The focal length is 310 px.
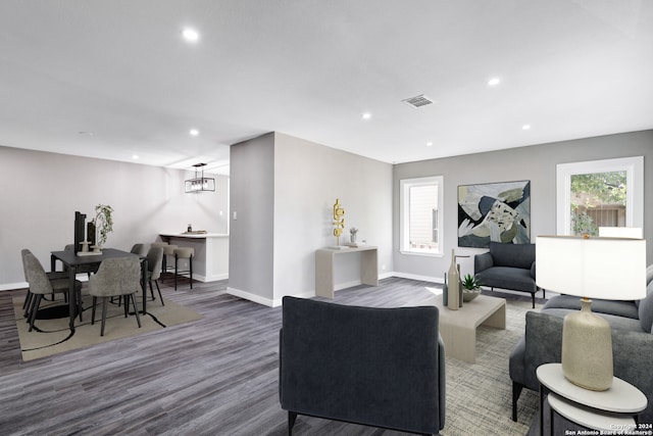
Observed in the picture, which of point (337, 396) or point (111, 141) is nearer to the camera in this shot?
point (337, 396)

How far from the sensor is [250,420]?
6.59ft

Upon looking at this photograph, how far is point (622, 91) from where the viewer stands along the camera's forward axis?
323 centimetres

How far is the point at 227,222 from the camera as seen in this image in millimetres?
8836

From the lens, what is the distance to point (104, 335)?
3434mm

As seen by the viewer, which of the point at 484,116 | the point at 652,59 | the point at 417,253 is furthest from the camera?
the point at 417,253

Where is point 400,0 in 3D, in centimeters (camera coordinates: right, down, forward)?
(45, -133, 192)

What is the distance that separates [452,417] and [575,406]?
86cm

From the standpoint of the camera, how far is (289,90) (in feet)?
10.6

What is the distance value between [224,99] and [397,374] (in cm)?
320

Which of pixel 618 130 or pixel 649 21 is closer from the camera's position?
pixel 649 21

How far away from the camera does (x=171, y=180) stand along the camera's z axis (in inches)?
304

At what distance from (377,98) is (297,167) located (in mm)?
1933

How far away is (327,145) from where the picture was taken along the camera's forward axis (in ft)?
18.1

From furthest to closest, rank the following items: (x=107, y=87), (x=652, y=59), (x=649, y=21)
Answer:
(x=107, y=87) > (x=652, y=59) > (x=649, y=21)

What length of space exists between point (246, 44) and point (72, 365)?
3.11m

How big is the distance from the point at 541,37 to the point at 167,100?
355 cm

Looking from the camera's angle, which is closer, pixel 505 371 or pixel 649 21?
pixel 649 21

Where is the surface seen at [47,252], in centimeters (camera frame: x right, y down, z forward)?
(-540, 67, 607)

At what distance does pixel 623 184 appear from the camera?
4691 mm

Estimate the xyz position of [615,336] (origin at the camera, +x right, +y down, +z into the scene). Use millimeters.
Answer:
(1545, 632, 1675)

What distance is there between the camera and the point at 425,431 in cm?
153

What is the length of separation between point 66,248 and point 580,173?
8.52 m
